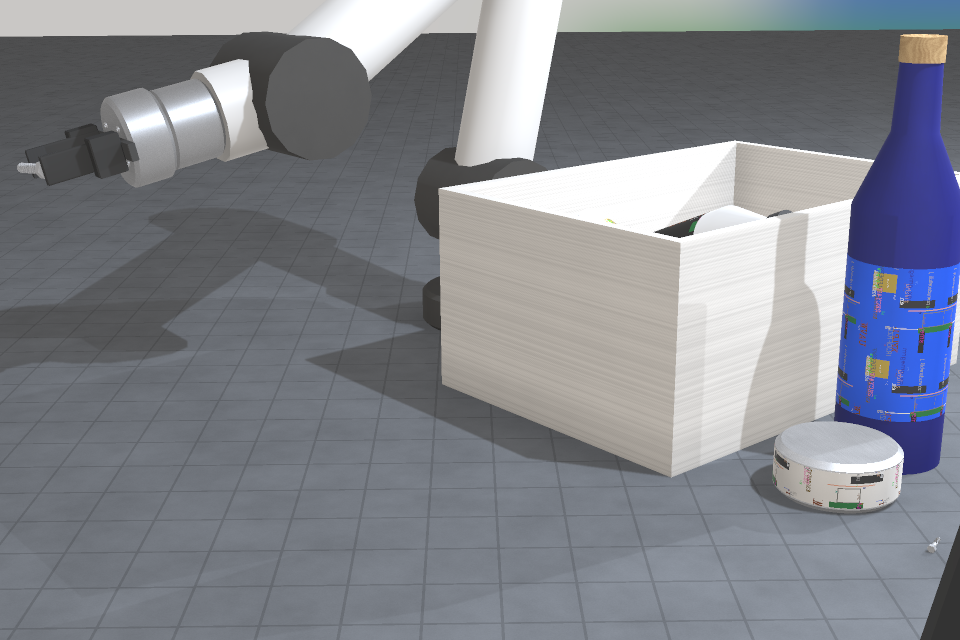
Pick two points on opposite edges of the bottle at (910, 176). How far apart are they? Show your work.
Physical size ≈ 27.4 cm
Edge pixels: (889, 435), (922, 34)
Size in the image = √((922 - 889)² + (435 - 34)²) = 402 px
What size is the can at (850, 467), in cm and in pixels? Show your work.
Physical size ≈ 8.3 cm
Edge pixels: (773, 461), (901, 472)
Size in the image = √((901 - 773)² + (472 - 461)²) = 128 px
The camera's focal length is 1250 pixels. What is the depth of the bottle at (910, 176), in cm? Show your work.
Depth = focal length × physical size / size in the image = 1250 × 27.4 / 402 = 85.2 cm
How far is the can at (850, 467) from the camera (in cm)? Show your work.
Depth = focal length × physical size / size in the image = 1250 × 8.3 / 128 = 81.1 cm
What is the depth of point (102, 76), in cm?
361.1
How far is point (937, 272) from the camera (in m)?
0.84
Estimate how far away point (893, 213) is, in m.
0.84
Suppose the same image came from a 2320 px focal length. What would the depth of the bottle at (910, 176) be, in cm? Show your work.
Depth = focal length × physical size / size in the image = 2320 × 27.4 / 402 = 158.1 cm
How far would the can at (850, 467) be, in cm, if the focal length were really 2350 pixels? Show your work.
Depth = focal length × physical size / size in the image = 2350 × 8.3 / 128 = 152.4 cm
